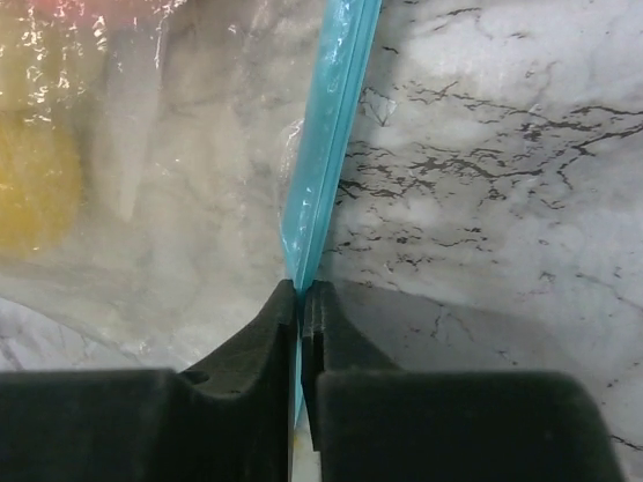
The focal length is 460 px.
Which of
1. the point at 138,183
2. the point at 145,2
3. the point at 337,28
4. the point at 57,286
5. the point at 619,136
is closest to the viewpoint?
the point at 619,136

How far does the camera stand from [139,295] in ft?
0.731

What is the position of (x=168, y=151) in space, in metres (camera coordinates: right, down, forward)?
(-0.063, -0.037, 0.187)

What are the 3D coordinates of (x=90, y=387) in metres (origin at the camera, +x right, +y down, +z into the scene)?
(-0.017, 0.011, 0.034)

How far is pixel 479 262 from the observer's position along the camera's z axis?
12.1 cm

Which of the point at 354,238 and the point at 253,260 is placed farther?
the point at 253,260

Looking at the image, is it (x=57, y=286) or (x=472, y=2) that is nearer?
(x=472, y=2)

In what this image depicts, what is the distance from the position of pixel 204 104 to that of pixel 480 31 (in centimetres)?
10.2

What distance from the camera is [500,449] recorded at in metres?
0.031

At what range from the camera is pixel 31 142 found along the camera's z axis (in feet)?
0.655

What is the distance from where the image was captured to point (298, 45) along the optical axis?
14.0cm

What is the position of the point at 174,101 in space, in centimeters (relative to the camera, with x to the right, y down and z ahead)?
(-5.8, -5.5, 17.9)

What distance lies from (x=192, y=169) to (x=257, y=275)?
51mm

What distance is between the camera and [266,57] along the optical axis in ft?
0.486

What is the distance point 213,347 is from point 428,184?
0.396ft

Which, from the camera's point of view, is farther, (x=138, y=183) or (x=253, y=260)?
(x=138, y=183)

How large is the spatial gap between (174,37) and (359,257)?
0.111m

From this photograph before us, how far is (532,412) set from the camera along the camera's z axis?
0.105 feet

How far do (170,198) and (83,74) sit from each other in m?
0.065

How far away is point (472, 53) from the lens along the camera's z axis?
0.111m

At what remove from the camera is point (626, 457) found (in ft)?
0.357

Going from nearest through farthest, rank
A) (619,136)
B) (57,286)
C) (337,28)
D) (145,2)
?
1. (619,136)
2. (337,28)
3. (145,2)
4. (57,286)
